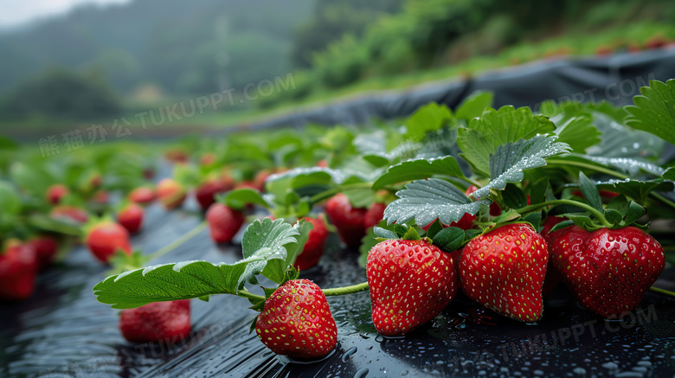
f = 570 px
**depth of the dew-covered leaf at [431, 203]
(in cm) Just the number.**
20.0

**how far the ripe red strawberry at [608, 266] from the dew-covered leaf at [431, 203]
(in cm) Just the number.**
6.2

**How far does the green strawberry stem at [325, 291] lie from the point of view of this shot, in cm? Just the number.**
22.1

